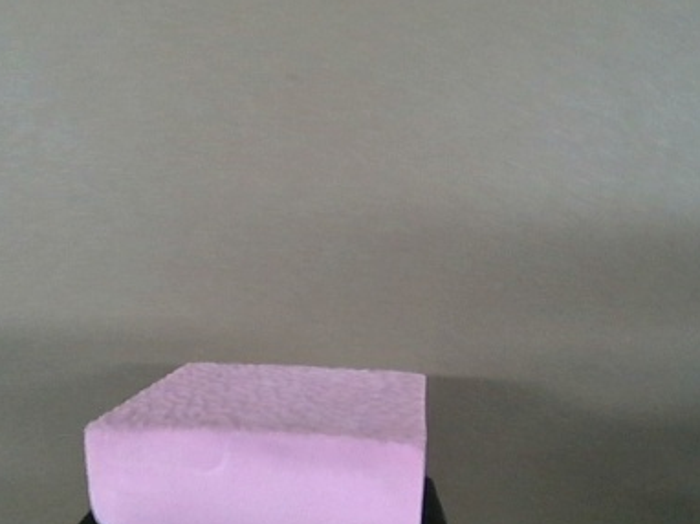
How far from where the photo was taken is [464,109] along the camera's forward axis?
0.709ft

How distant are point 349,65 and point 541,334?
10.0 cm

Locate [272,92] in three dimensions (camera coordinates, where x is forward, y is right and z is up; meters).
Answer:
(0.217, -0.024, 0.052)

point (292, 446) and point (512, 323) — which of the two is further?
point (512, 323)

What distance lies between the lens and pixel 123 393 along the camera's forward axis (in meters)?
0.22

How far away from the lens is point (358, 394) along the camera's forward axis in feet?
0.53

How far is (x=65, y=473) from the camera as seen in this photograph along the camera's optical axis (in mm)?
219

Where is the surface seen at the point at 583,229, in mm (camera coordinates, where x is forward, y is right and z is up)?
(216, 70, 10)

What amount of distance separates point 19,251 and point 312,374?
0.341 feet

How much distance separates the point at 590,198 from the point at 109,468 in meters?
0.16

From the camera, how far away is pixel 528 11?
21.6 centimetres

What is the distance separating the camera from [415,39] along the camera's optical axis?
0.22m

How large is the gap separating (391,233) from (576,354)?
0.218 ft

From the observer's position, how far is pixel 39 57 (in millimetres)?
218

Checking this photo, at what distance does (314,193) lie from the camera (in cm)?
21.7

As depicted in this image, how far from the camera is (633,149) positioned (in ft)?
0.71

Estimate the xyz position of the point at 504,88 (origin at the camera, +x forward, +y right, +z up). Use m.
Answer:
(0.216, 0.046, 0.052)

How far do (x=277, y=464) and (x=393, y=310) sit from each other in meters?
0.10

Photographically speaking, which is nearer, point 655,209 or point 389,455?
point 389,455

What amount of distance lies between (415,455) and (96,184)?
14.5 centimetres

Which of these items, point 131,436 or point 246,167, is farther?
point 246,167
